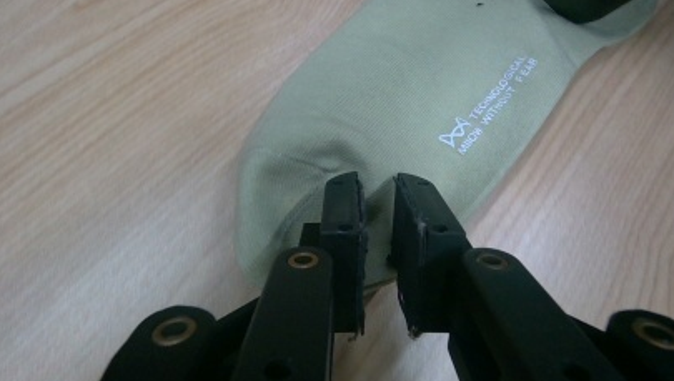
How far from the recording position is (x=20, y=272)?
102mm

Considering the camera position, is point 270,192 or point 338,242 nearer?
point 338,242

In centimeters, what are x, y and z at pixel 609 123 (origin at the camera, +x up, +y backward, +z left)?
(2.5, -13.2, -10.1)

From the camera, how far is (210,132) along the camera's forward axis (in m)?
0.119

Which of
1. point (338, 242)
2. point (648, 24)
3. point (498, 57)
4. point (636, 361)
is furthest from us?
point (648, 24)

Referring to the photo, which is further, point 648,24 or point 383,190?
point 648,24

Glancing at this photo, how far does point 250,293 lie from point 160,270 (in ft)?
0.093

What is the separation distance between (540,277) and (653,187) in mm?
56

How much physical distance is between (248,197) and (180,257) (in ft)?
0.103

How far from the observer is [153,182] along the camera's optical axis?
0.113 metres

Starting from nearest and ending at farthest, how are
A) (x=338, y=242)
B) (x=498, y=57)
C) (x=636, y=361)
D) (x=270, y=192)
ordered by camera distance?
(x=636, y=361) → (x=338, y=242) → (x=270, y=192) → (x=498, y=57)

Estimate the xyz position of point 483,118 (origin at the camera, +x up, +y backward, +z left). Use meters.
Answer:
(0.022, -0.110, -0.045)

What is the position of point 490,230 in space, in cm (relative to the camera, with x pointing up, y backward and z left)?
(-1.3, -11.6, -5.0)

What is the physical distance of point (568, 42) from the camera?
0.137 meters

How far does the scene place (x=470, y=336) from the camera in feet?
0.221

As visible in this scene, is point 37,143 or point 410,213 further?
point 37,143

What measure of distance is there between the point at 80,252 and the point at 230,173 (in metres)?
0.048

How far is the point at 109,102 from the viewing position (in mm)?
120

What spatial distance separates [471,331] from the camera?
6.7 centimetres

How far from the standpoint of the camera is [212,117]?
4.75 inches

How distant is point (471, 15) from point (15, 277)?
0.163 meters

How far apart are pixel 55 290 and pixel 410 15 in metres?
0.138

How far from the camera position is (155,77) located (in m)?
0.124
